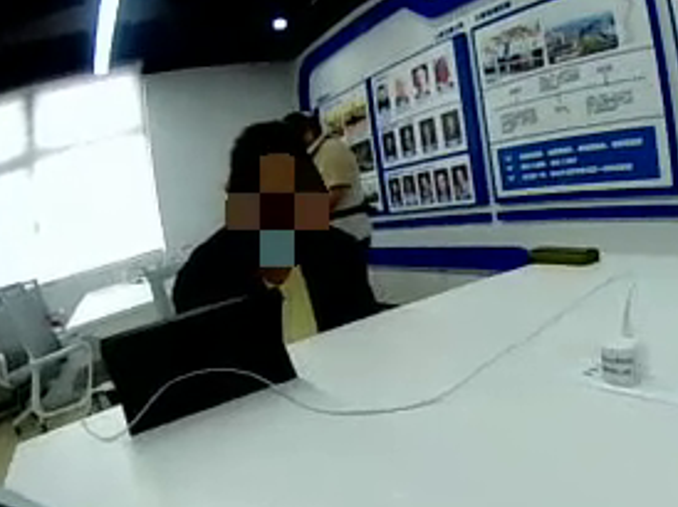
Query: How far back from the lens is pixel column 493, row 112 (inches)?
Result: Depth: 111.6 inches.
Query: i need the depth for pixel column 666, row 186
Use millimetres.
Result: Pixel column 666, row 186 sits about 1960 millimetres away.
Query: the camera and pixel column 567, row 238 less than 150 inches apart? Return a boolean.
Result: true
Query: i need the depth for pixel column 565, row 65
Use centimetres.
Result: It's roughly 231.3 centimetres from the lens.
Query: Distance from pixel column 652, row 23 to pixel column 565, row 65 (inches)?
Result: Around 21.1 inches.
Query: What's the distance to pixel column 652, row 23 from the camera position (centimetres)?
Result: That's 183.1 centimetres.
